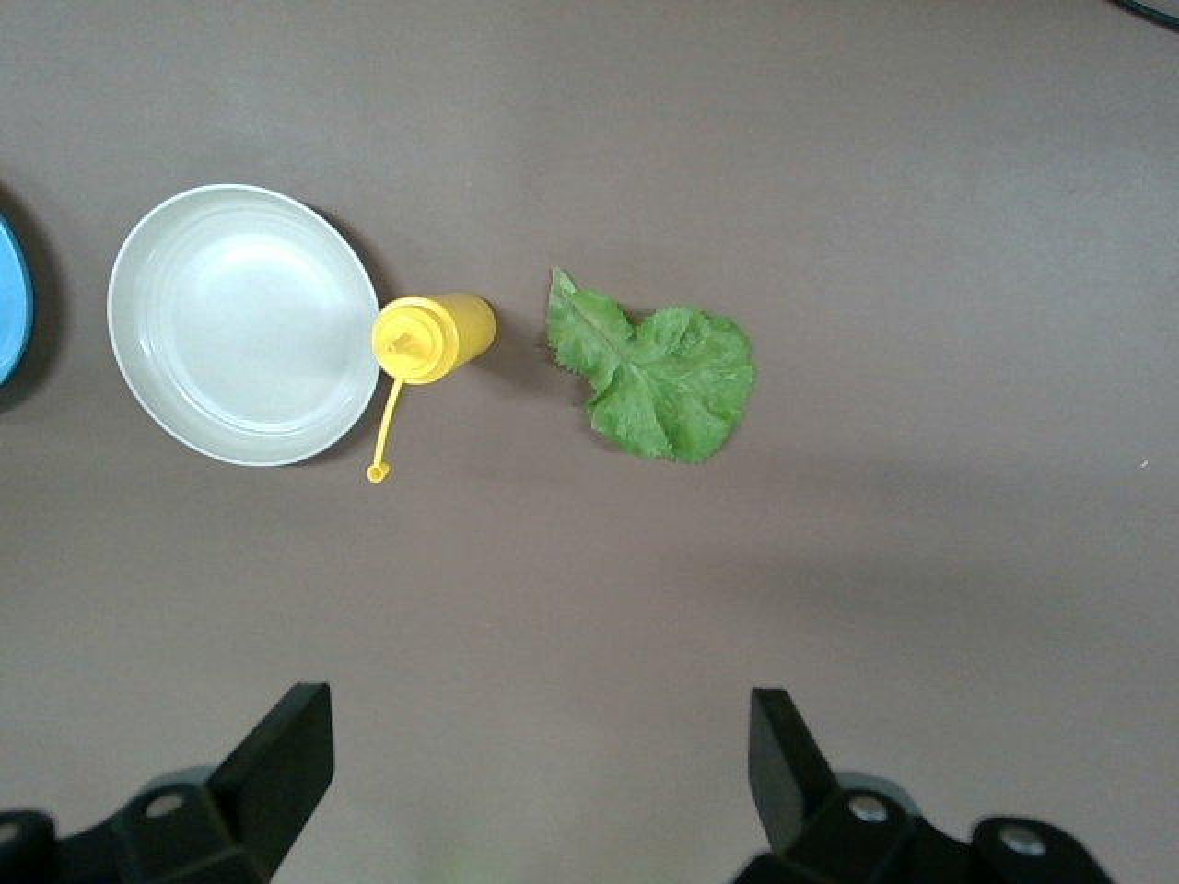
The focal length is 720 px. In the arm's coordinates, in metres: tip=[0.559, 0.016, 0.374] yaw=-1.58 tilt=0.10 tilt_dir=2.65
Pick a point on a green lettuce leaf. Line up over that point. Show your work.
Green lettuce leaf: pixel (669, 376)
Going straight down, the gripper lands at: (596, 428)
Error right in the picture ≈ 0.053 m
Error up in the picture ≈ 0.034 m
Picture right, in the arm's axes = (cos(yaw), sin(yaw)) = (cos(-1.58), sin(-1.58)) = (-0.009, -1.000)
Picture up, in the arm's axes = (-sin(yaw), cos(yaw)) = (1.000, -0.009)
Move = error right × picture right + error up × picture up = 0.053 × (-0.009, -1.000) + 0.034 × (1.000, -0.009) = (0.034, -0.053) m
Goal = tip + move = (0.559, 0.016) + (0.034, -0.053) = (0.593, -0.037) m
Distance to move = √(0.034² + (-0.053)²) = 0.063 m
Already lined up (within 0.02 m)? 0.063 ≥ 0.02, so no
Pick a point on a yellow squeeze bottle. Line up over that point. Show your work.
Yellow squeeze bottle: pixel (424, 336)
Going straight down, the gripper lands at: (596, 428)
Error right in the picture ≈ -0.084 m
Error up in the picture ≈ 0.073 m
Picture right, in the arm's axes = (cos(yaw), sin(yaw)) = (cos(-1.58), sin(-1.58)) = (-0.009, -1.000)
Picture up, in the arm's axes = (-sin(yaw), cos(yaw)) = (1.000, -0.009)
Move = error right × picture right + error up × picture up = -0.084 × (-0.009, -1.000) + 0.073 × (1.000, -0.009) = (0.074, 0.083) m
Goal = tip + move = (0.559, 0.016) + (0.074, 0.083) = (0.633, 0.099) m
Distance to move = √(0.074² + 0.083²) = 0.111 m
Already lined up (within 0.02 m)? 0.111 ≥ 0.02, so no
